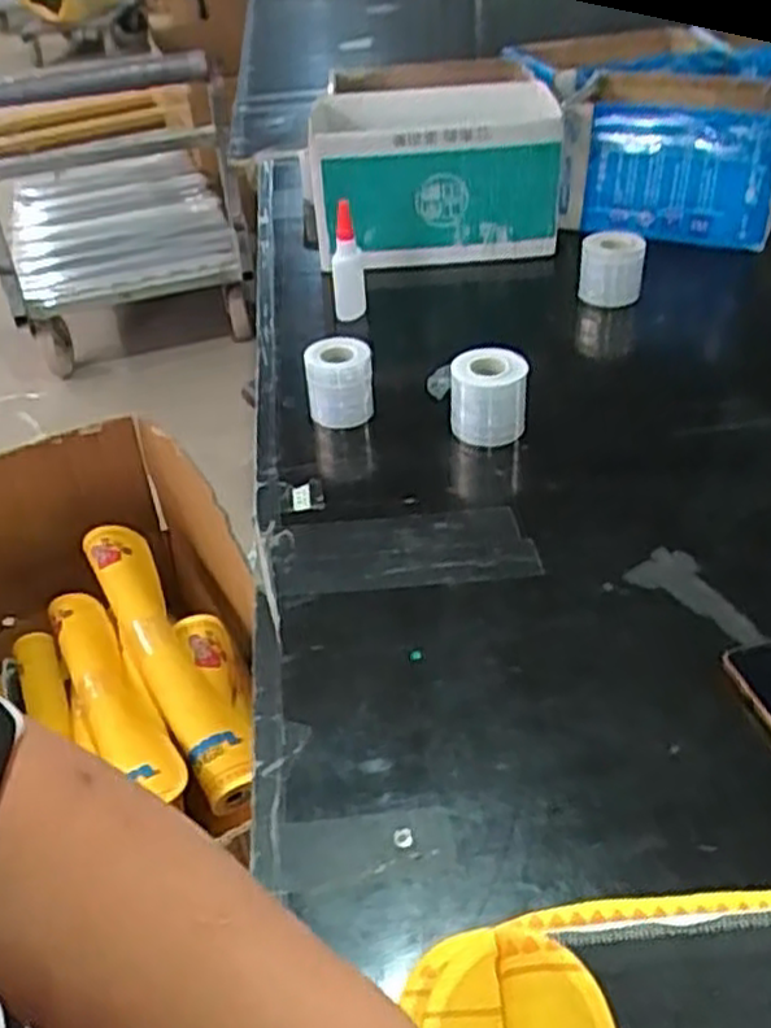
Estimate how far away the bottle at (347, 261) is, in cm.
98.7
